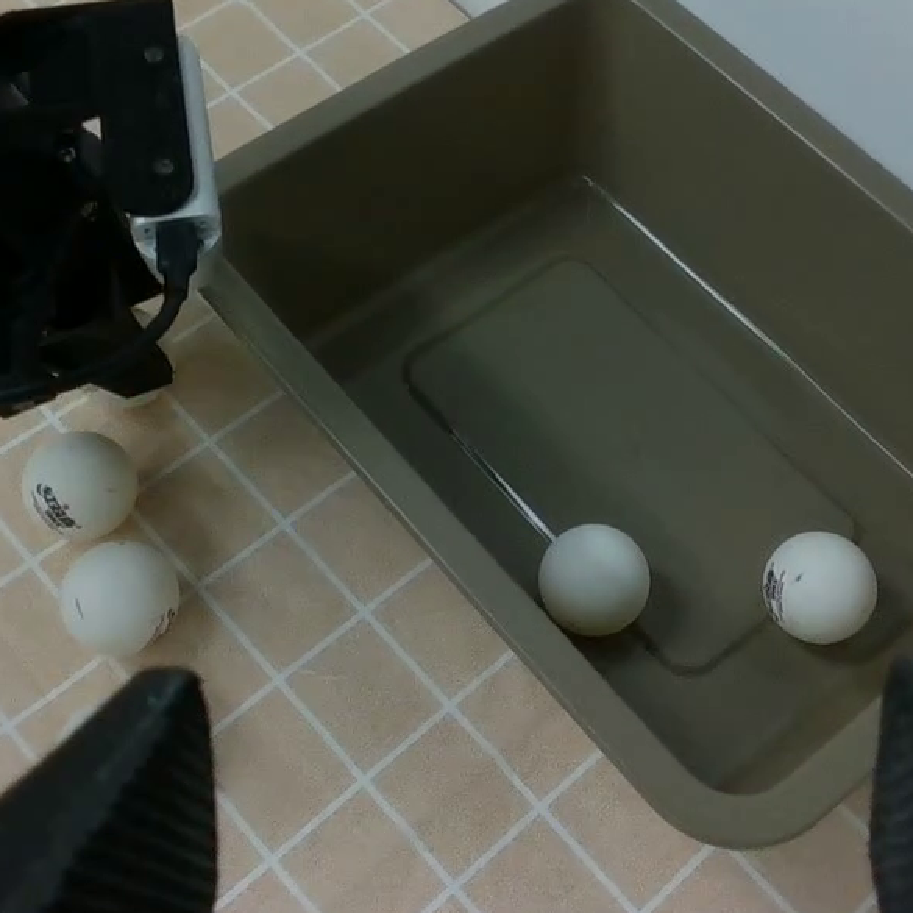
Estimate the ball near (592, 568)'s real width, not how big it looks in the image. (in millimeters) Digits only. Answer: 39
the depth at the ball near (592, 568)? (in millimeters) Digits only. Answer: 494
